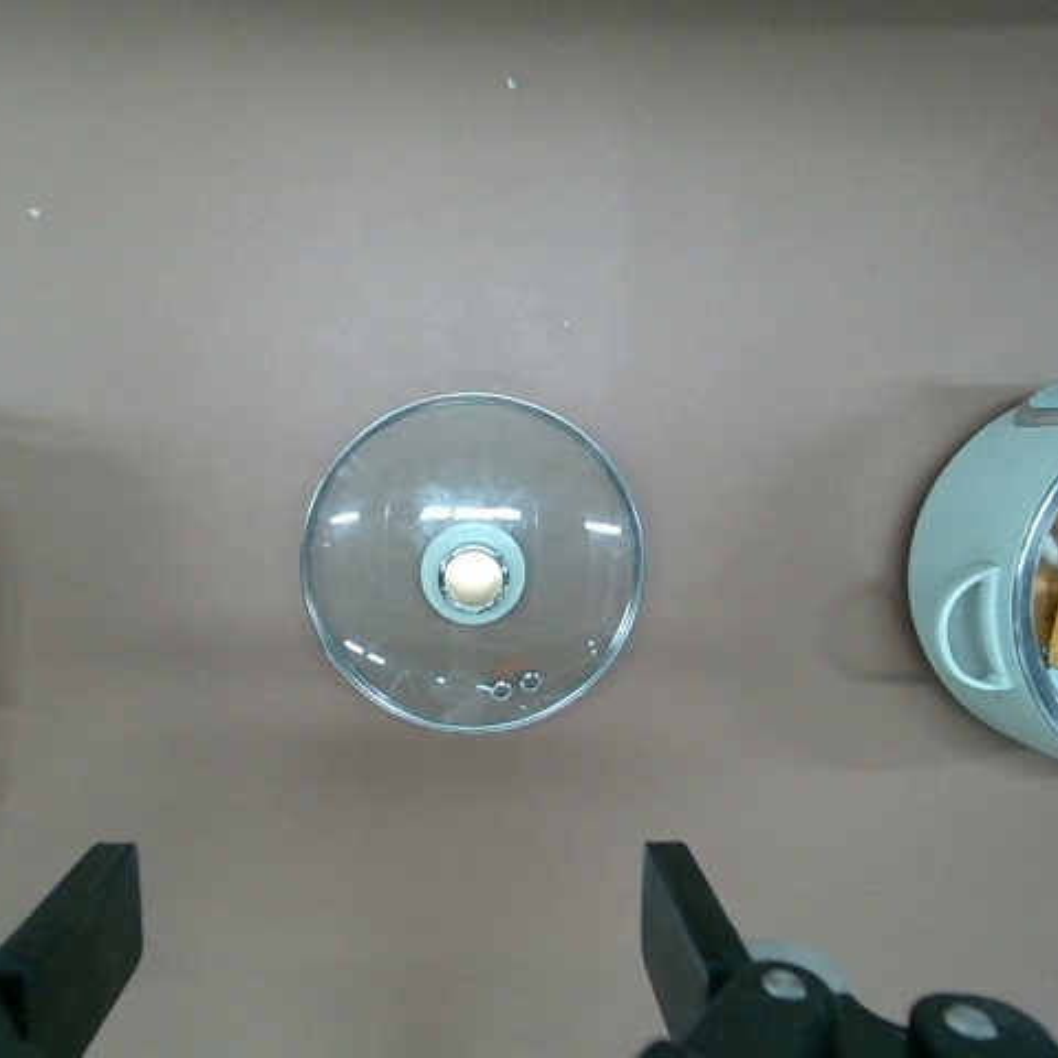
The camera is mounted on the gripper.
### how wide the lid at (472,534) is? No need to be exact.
238 mm

